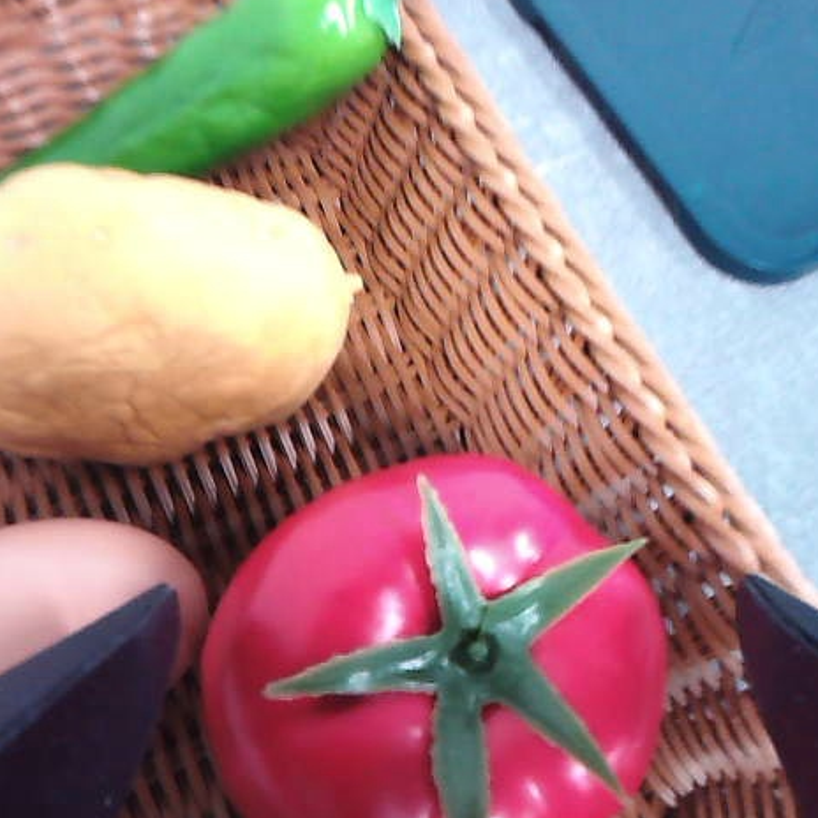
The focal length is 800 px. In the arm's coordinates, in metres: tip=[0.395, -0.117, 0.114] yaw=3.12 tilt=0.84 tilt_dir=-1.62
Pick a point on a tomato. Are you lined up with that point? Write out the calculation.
Tomato: pixel (439, 647)
Spot straight below the gripper: (466, 612)
Gap right in the picture ≈ -0.004 m
Gap up in the picture ≈ -0.005 m
Picture right, in the arm's axes = (cos(yaw), sin(yaw)) = (cos(3.12), sin(3.12)) = (-1.000, 0.022)
Picture up, in the arm's axes = (-sin(yaw), cos(yaw)) = (-0.022, -1.000)
Move = gap right · picture right + gap up · picture up = -0.004 · (-1.000, 0.022) + (-0.005) · (-0.022, -1.000) = (0.004, 0.005) m
New position = tip + move = (0.395, -0.117) + (0.004, 0.005) = (0.399, -0.112) m
Distance to move = √(0.004² + 0.005²) = 0.006 m
Lined up (within 0.02 m)? 0.006 < 0.02, so yes
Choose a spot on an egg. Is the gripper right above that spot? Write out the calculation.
Egg: pixel (16, 594)
Spot straight below the gripper: (466, 612)
Gap right in the picture ≈ -0.085 m
Gap up in the picture ≈ 0.010 m
Picture right, in the arm's axes = (cos(yaw), sin(yaw)) = (cos(3.12), sin(3.12)) = (-1.000, 0.022)
Picture up, in the arm's axes = (-sin(yaw), cos(yaw)) = (-0.022, -1.000)
Move = gap right · picture right + gap up · picture up = -0.085 · (-1.000, 0.022) + 0.010 · (-0.022, -1.000) = (0.085, -0.012) m
New position = tip + move = (0.395, -0.117) + (0.085, -0.012) = (0.480, -0.129) m
Distance to move = √(0.085² + (-0.012)²) = 0.086 m
Lined up (within 0.02 m)? 0.086 ≥ 0.02, so no
